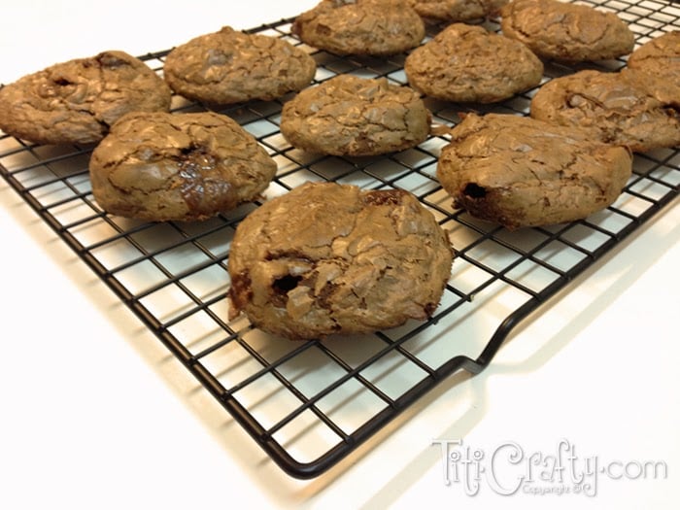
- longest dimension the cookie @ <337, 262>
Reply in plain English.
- Along its longest axis, the cookie @ <337, 262> measures 7.2 cm.
